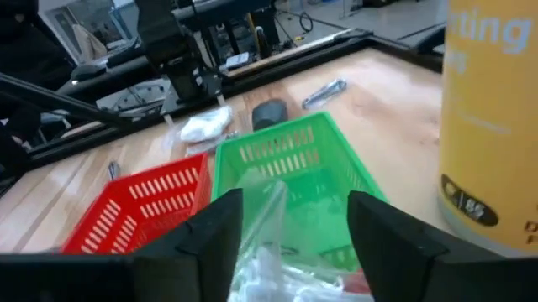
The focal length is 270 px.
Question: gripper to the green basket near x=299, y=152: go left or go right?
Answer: right

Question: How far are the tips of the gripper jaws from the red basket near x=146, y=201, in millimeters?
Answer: 230 millimeters

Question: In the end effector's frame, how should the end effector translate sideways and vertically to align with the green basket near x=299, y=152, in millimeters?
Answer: right: 20 millimeters, down: 43 millimeters

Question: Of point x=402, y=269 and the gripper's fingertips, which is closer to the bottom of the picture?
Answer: point x=402, y=269

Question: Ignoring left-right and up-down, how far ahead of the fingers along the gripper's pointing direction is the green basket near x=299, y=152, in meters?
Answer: 0.17 meters

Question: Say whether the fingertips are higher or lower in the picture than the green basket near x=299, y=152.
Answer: lower

